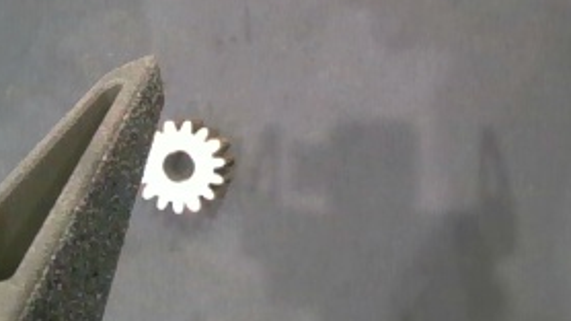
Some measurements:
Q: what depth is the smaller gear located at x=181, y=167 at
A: 31.6cm
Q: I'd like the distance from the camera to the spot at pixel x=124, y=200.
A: 11.2cm
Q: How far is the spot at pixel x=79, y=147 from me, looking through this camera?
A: 10.5cm
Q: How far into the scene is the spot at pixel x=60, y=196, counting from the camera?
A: 9.4cm
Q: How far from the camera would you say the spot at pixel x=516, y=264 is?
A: 31.8cm
